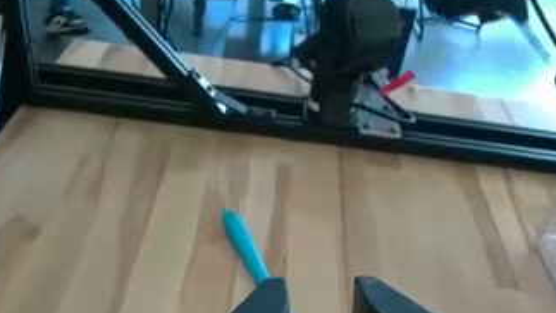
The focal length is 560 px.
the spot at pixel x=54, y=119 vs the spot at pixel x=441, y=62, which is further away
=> The spot at pixel x=441, y=62
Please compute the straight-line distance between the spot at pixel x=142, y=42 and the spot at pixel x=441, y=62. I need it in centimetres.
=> 254.3 cm
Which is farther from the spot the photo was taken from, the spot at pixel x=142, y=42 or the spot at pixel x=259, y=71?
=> The spot at pixel x=259, y=71
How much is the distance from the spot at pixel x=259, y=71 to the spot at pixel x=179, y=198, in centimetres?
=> 28.7 cm
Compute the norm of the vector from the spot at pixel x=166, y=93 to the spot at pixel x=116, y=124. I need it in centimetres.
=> 7.1 cm
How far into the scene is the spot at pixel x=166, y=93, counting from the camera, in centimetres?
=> 67.3 cm
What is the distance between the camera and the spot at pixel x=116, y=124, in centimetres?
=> 64.3 cm
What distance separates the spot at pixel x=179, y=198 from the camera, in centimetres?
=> 55.1 cm
